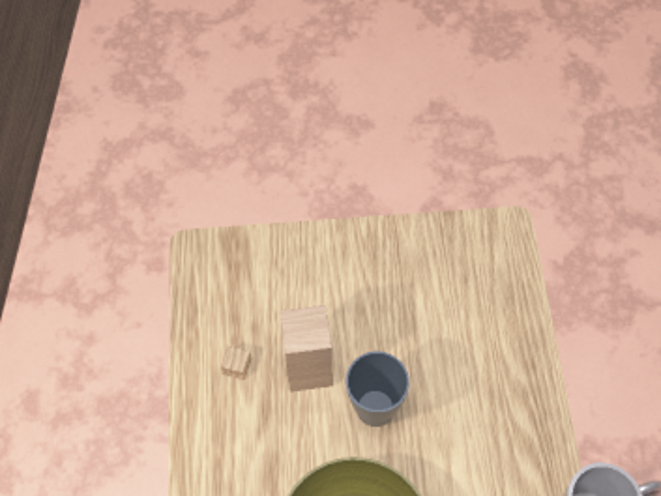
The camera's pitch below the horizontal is 63°.
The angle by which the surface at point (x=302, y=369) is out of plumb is 0°.
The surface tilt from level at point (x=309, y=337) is 0°.
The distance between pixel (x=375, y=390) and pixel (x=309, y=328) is 135mm.
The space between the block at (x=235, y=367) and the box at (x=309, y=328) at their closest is 39mm.
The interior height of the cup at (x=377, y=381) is 84mm.
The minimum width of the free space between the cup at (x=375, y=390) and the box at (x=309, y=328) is 20mm.
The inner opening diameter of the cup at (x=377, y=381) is 61mm.
